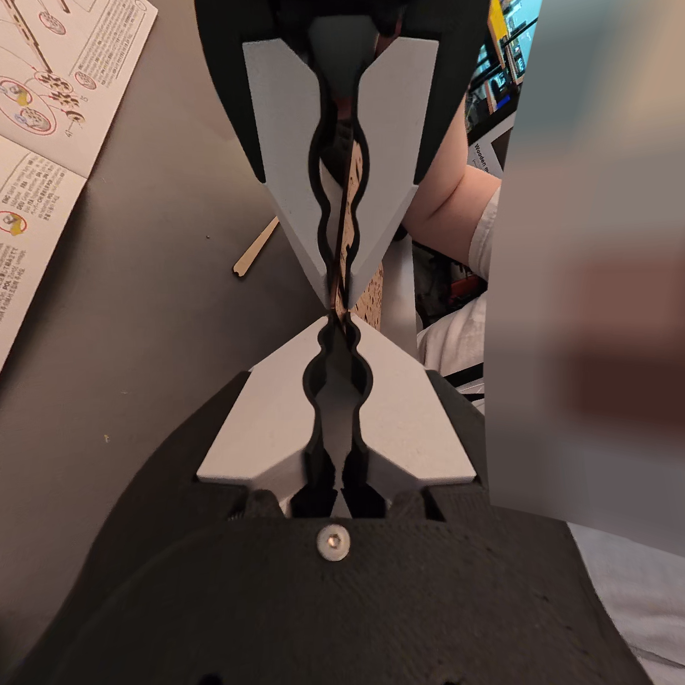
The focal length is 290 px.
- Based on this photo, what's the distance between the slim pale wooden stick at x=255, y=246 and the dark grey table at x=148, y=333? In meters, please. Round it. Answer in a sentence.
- The 3D distance between the slim pale wooden stick at x=255, y=246 and the dark grey table at x=148, y=333 comes to 0.10 m.
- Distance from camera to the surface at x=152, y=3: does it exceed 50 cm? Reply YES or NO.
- NO
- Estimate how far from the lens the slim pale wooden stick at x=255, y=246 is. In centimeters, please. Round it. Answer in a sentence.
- The slim pale wooden stick at x=255, y=246 lies at roughly 22 cm from the camera.
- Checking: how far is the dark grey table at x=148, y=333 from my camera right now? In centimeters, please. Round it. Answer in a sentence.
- The dark grey table at x=148, y=333 has a depth from the camera of 16 cm.
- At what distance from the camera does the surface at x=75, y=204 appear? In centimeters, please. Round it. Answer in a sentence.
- From the viewpoint of this photo, the surface at x=75, y=204 is 14 cm away.
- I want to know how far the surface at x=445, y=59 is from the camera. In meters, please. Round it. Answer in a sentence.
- Looking through the camera, the surface at x=445, y=59 is about 0.09 m away.
